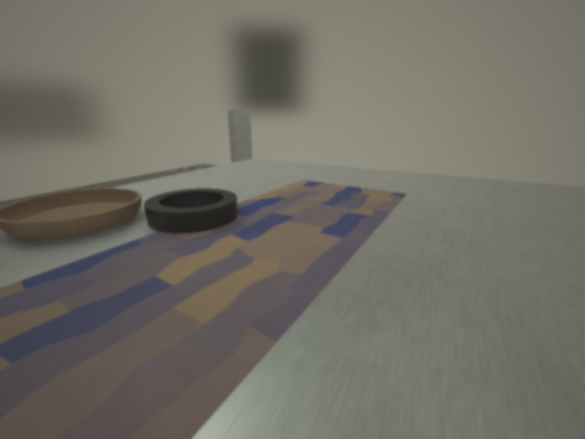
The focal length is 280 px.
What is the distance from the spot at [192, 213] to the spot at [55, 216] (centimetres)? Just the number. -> 19
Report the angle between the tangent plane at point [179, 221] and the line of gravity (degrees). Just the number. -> 0
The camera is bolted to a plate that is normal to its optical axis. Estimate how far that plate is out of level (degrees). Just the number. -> 70
